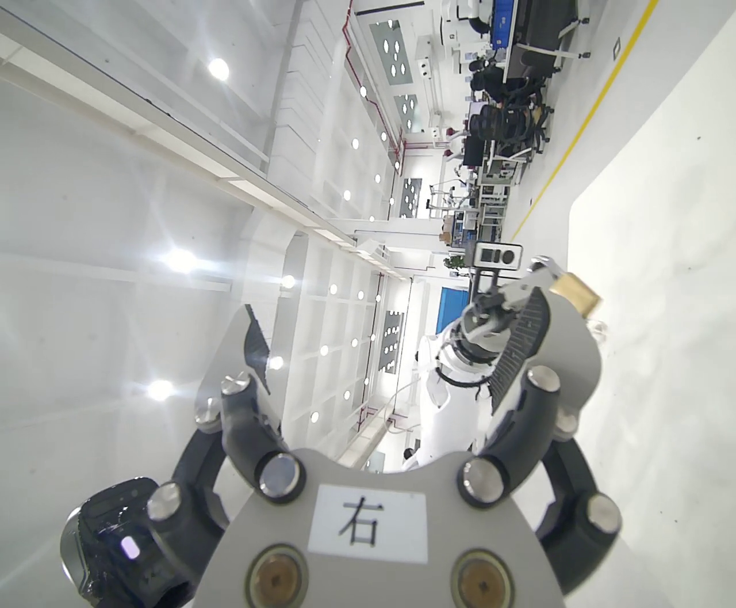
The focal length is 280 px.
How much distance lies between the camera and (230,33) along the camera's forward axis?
361.4 cm

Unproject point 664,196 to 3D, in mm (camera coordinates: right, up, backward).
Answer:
(373, 120, -333)

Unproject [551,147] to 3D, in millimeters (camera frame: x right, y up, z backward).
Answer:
(2433, 1947, -3712)

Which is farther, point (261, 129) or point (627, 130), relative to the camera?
point (261, 129)

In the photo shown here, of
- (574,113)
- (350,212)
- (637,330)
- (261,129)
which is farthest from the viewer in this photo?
(350,212)

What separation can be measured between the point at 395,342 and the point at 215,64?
21.811 ft

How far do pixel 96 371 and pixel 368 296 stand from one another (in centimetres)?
563.9

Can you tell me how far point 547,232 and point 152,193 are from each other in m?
4.956

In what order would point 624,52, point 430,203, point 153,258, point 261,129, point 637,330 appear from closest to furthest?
point 637,330 → point 624,52 → point 153,258 → point 261,129 → point 430,203

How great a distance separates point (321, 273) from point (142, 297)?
3.139 m

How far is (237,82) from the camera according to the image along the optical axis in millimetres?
3816

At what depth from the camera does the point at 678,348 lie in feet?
0.958

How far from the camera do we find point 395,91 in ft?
22.118

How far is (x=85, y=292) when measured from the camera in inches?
103.98

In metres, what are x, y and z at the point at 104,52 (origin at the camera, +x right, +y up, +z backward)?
(-2.845, 2.471, -2.446)

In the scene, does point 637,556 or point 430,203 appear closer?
point 637,556

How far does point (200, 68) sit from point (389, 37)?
4363 mm

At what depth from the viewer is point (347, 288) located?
261.95 inches

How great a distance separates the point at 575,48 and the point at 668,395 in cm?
416.8

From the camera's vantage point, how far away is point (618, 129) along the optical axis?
1870 millimetres

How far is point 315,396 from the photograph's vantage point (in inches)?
229.96

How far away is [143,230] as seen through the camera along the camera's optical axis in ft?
10.046

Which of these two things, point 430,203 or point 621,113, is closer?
point 621,113
